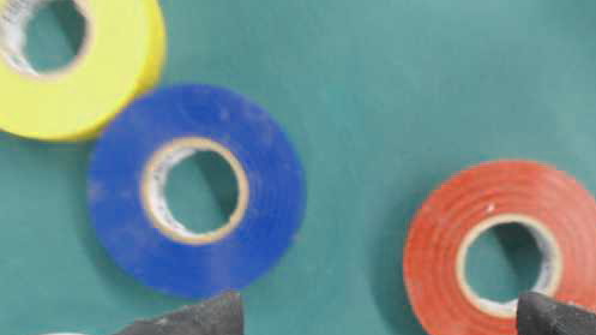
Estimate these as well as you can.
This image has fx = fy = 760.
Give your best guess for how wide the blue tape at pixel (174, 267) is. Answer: In reality, the blue tape at pixel (174, 267) is 0.075 m wide.
